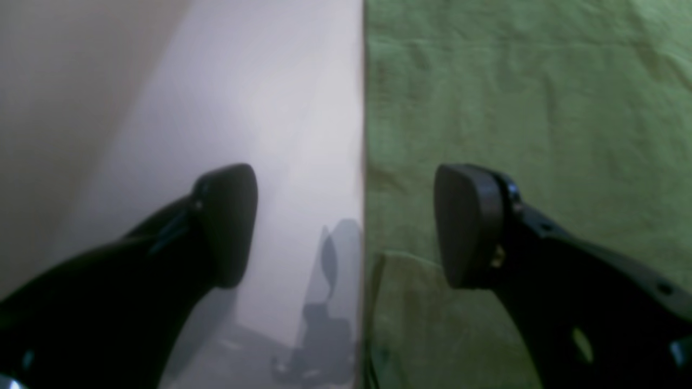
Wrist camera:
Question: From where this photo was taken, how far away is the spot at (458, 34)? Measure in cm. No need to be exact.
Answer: 20 cm

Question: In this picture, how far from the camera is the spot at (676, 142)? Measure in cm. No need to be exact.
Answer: 19 cm

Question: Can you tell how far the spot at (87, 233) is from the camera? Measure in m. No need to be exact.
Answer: 0.20 m

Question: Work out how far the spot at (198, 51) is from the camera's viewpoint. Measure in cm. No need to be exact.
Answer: 21 cm

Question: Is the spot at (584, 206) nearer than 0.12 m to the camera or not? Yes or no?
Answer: No

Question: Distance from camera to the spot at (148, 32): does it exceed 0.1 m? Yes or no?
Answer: Yes

